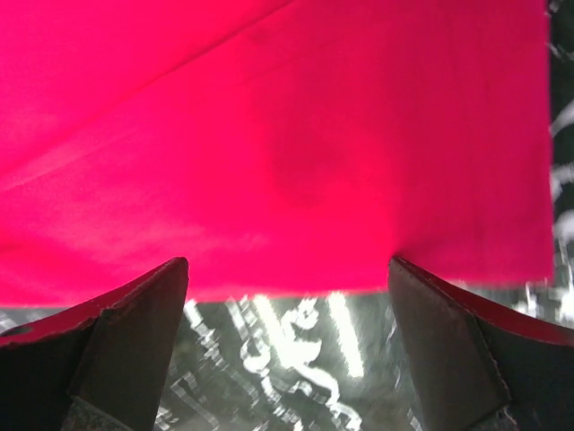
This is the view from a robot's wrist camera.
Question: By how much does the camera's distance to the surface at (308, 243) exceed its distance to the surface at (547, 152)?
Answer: Around 5.2 cm

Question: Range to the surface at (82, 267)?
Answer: Around 23.0 cm

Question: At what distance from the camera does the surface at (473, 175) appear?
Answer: Around 12.9 cm

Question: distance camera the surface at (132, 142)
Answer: Around 16.9 cm

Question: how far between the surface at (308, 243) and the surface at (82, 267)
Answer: Around 15.9 cm

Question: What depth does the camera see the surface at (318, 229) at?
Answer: Around 16.4 cm

